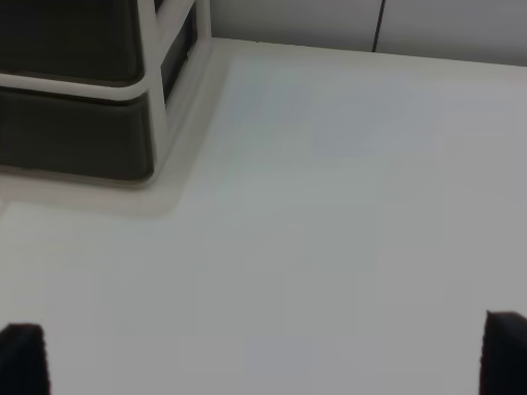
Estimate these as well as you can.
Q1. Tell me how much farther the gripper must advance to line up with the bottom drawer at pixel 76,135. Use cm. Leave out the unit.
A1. 36.0

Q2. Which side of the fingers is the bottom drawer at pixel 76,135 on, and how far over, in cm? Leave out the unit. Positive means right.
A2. -11.9

